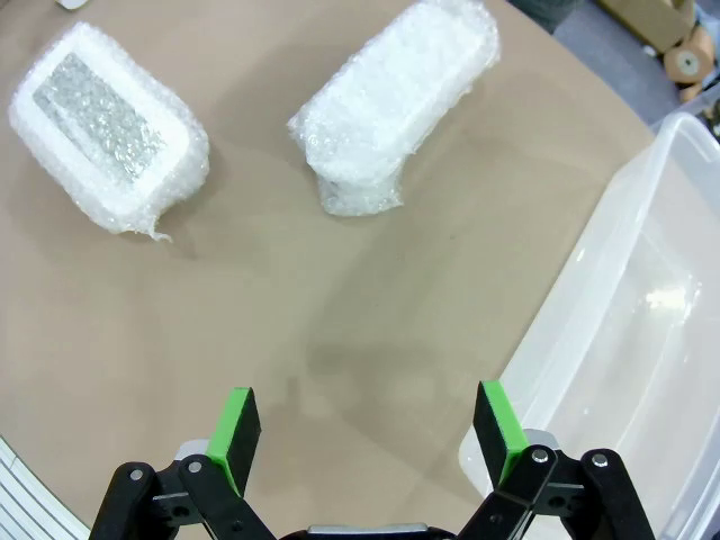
Input: How far away does the spot at (96, 447) sit from the point where this was shot?
A. 226 millimetres
B. 137 millimetres
Output: A.
Input: depth from camera for the spot at (332, 396)
A. 391 millimetres
B. 595 millimetres
C. 169 millimetres
D. 258 millimetres
Output: D.
Input: Which has the larger distance to the camera, the spot at (658, 361) or the spot at (354, 455)?
A. the spot at (658, 361)
B. the spot at (354, 455)
Output: A.
Input: How distant is the spot at (149, 407) from the spot at (332, 396)?
A. 76 millimetres
B. 46 millimetres
C. 124 millimetres
Output: C.
Input: How distant is the spot at (354, 455) from the spot at (21, 279)?
A. 409 millimetres
B. 276 millimetres
C. 607 millimetres
Output: B.
